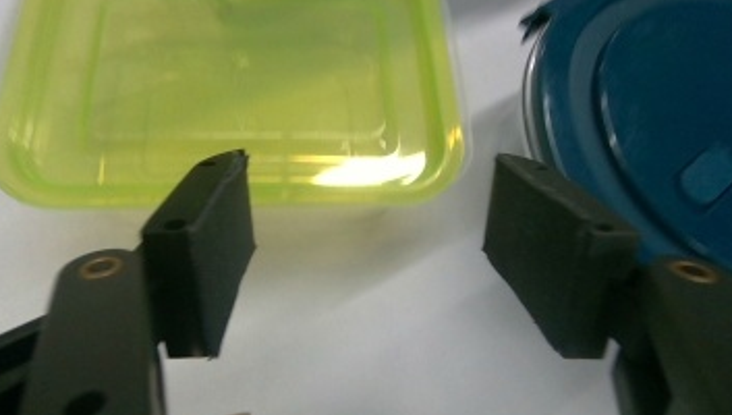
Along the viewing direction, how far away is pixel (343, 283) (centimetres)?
Roughly 18cm

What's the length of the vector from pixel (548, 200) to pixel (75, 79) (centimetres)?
Roughly 20cm

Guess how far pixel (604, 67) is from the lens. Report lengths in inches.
Roughly 6in

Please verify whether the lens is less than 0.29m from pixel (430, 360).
Yes

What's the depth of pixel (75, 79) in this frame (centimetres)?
Roughly 19cm

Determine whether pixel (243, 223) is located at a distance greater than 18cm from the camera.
No

